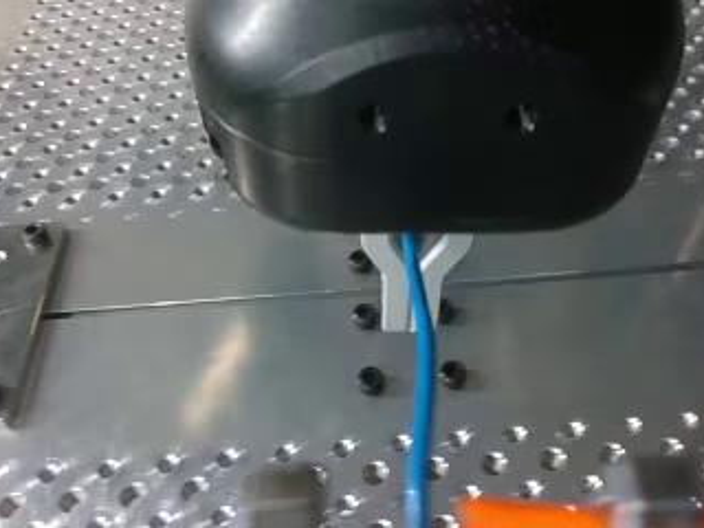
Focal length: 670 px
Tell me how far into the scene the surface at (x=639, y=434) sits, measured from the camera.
22.9 cm from the camera.

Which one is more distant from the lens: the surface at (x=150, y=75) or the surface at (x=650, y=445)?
It's the surface at (x=150, y=75).

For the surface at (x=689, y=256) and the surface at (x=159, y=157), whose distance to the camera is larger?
It's the surface at (x=159, y=157).

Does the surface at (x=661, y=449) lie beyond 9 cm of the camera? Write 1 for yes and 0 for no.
1

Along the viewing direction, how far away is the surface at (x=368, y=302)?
It's 27.2 cm away.

